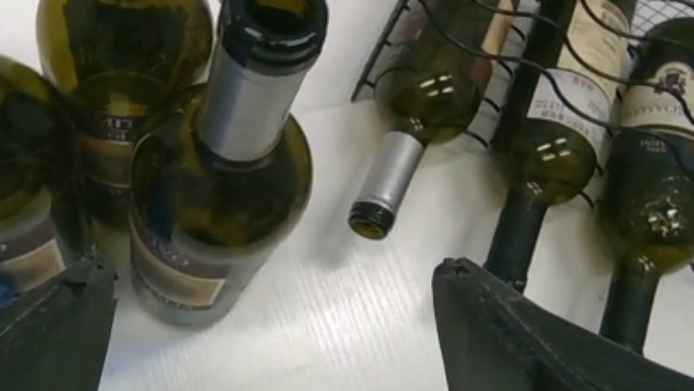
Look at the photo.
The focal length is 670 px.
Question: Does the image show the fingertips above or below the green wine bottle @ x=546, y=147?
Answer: The fingertips appear below the green wine bottle @ x=546, y=147 in the image.

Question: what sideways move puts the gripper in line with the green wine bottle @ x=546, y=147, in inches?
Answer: I'd say 6.6 inches right.

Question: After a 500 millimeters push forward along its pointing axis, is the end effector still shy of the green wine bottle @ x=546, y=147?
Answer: No

